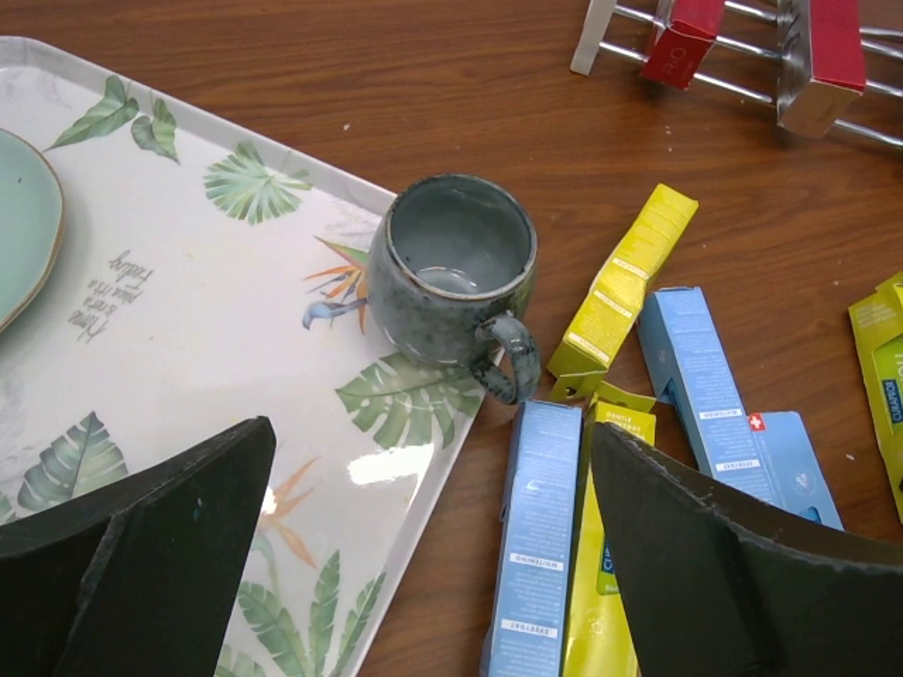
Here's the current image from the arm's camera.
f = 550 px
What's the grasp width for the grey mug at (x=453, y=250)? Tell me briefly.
roughly 0.087 m
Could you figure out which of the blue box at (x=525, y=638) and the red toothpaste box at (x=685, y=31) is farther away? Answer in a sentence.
The red toothpaste box is deeper.
